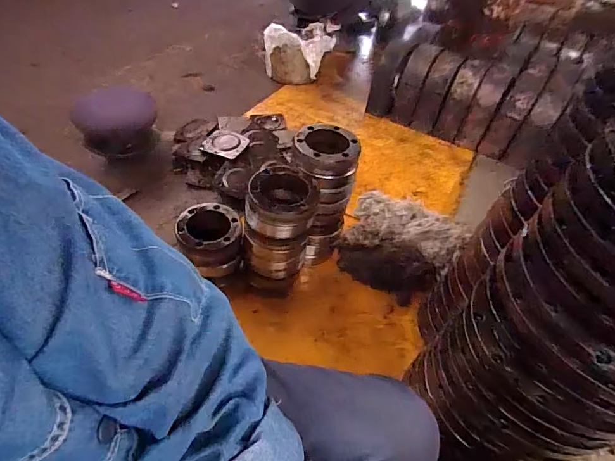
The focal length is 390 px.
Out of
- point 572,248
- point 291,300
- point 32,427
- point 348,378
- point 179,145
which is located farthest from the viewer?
point 179,145

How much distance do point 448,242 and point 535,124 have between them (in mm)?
562

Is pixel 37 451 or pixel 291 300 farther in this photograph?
pixel 291 300

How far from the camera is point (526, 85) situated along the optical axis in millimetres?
1297

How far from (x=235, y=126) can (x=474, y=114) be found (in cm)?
84.0

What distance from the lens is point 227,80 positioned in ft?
5.749

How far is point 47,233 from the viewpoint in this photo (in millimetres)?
170

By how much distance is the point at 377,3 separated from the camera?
6.771 ft

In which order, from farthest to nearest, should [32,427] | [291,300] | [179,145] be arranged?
[179,145]
[291,300]
[32,427]

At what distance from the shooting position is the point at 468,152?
1433 millimetres

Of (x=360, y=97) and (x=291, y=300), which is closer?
(x=291, y=300)

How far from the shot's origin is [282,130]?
1466 millimetres

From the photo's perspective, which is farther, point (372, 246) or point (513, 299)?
point (372, 246)

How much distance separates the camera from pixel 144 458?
243mm

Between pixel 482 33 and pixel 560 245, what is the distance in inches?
47.93

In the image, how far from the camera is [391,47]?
143.2 cm

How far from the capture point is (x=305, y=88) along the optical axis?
1.682 m

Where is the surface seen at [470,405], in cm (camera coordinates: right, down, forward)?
(23.2, 25.1, 57.5)

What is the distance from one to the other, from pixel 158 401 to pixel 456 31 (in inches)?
60.72

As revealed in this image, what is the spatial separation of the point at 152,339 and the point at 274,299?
0.789m

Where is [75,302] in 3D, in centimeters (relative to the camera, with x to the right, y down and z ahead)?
(-10.8, 3.3, 17.3)

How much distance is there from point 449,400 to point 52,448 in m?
0.574

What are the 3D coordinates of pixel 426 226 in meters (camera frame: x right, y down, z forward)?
(0.322, -0.011, 1.089)
